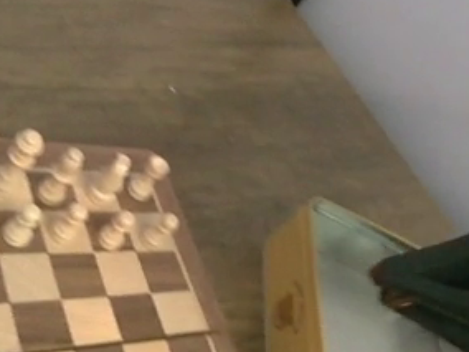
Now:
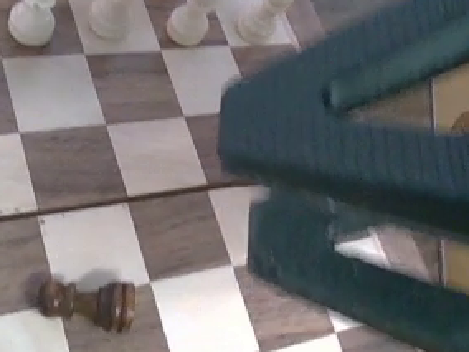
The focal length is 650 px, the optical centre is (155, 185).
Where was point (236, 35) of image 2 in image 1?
[140, 244]
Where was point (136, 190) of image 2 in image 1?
[79, 342]
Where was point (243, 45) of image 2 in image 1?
[143, 250]
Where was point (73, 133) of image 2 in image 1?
[41, 304]
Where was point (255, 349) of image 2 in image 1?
out of view
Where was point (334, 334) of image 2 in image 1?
out of view
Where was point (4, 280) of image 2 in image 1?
out of view
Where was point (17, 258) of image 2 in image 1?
out of view
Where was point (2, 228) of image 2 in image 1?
out of view
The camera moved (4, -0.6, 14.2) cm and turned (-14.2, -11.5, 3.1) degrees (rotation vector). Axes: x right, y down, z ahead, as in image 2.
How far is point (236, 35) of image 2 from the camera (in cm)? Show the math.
Same point in image 1: (140, 244)
Lens distortion: small
With the camera's turn undone = (140, 244) rotated by (14.2, 11.5, -3.1) degrees = (272, 78)
Disparity in y = 78 - 35 = 43 px
Pixels from centre = 78 - 185 = -107 px
Depth = (focal length * move down - pixels from centre * move ahead) / disparity = (650 * (-0.6) - (-107) * 14.2) / 43 = (-390 - (-1519.4)) / 43 = 1129.4 / 43 = 26.3 cm
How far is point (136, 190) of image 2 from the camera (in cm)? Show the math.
Same point in image 1: (79, 342)
Lens distortion: small
With the camera's turn undone = (79, 342) rotated by (14.2, 11.5, -3.1) degrees = (215, 178)
Disparity in x = 215 - 136 = 79 px
Pixels from centre = 215 - 155 = 60 px
Depth = (focal length * move right - pixels from centre * move ahead) / disparity = (650 * 4 - 60 * 14.2) / 79 = (2600 - 852) / 79 = 1748 / 79 = 22.1 cm
